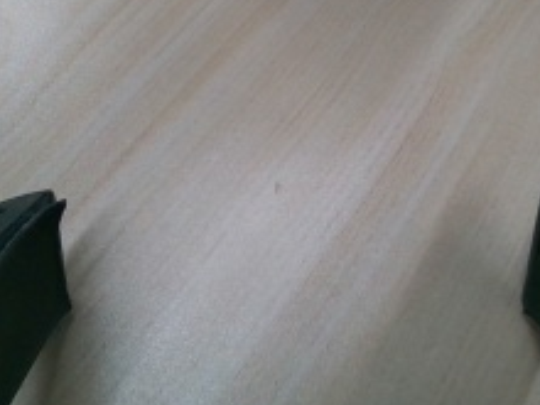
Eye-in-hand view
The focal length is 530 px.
Who's farther from the camera here, the surface at [339, 398] or the surface at [195, 104]? -> the surface at [195, 104]
Please compare the surface at [440, 366] and the surface at [281, 67] and say which is nearer to the camera. -> the surface at [440, 366]
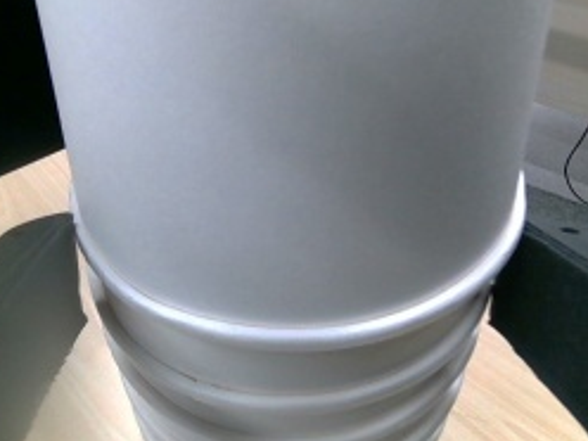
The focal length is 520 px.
Who's farther from the camera here, the surface at [408, 259] or the surface at [119, 425]? -> the surface at [119, 425]
Please compare the surface at [77, 110] and the surface at [579, 91] and say which is nearer to the camera. -> the surface at [77, 110]
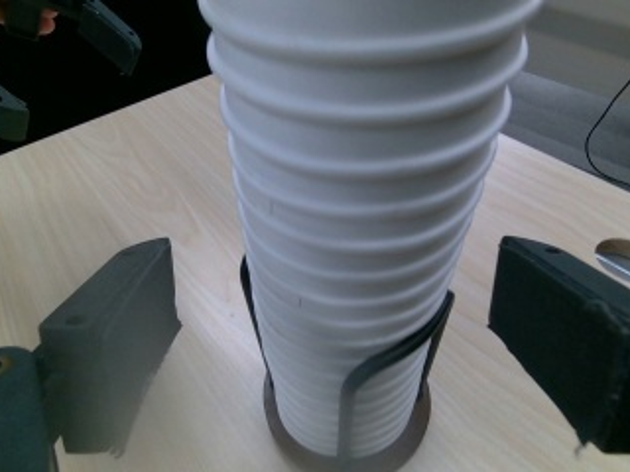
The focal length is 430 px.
Who's farther from the camera here, the surface at [591, 130] or the surface at [503, 111]? -> the surface at [591, 130]
Please compare the surface at [469, 113] and the surface at [123, 323] and say which is nearer to the camera. -> the surface at [123, 323]
